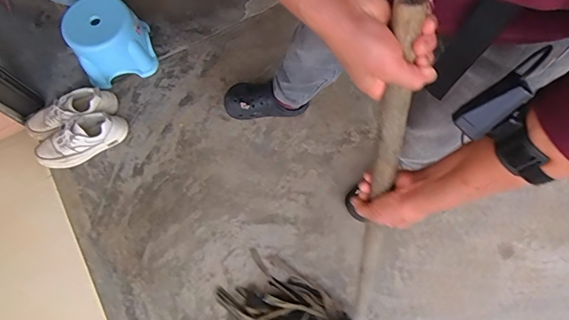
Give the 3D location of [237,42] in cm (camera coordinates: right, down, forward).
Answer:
(-15.4, -38.8, 130.8)

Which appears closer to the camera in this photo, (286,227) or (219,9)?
(286,227)

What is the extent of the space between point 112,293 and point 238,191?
1.443ft

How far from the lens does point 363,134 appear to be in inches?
46.83

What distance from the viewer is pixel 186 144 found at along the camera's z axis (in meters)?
1.21

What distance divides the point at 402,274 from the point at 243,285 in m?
0.44

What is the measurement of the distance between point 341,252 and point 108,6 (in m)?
0.99

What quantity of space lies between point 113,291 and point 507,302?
106.5cm

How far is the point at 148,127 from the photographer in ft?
4.04

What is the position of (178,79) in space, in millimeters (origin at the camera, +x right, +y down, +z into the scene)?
(-341, -258, 1280)

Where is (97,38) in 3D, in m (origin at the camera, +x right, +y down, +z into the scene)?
(-0.529, -0.345, 1.131)

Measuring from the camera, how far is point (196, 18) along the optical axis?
53.11 inches

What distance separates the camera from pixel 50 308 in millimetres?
1081

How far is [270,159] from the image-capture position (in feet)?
3.92

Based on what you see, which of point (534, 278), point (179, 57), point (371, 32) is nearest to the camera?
point (371, 32)

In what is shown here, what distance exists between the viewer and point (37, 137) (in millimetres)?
1205

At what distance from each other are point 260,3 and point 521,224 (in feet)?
3.49

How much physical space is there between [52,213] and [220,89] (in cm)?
60.8

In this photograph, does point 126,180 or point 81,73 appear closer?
point 126,180

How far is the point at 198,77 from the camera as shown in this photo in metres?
1.27

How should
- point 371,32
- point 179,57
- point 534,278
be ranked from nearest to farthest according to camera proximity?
1. point 371,32
2. point 534,278
3. point 179,57

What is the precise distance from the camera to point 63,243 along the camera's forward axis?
1.13 meters

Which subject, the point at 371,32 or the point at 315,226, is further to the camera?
the point at 315,226
